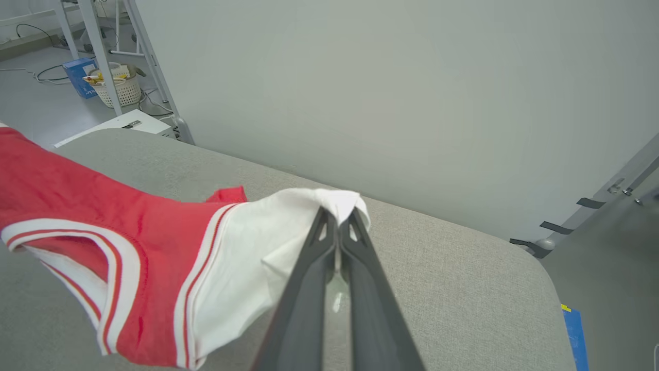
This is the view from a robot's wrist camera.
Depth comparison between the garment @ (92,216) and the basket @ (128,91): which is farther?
basket
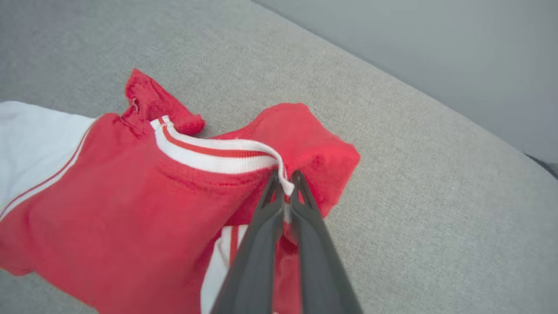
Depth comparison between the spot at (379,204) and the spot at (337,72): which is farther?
spot at (337,72)
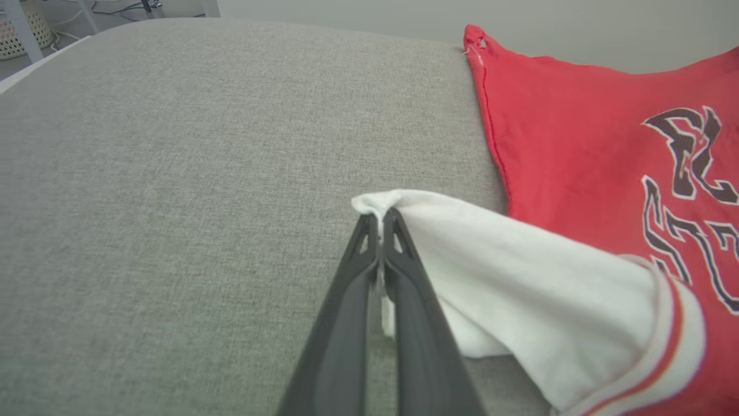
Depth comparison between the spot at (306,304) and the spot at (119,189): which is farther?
spot at (119,189)
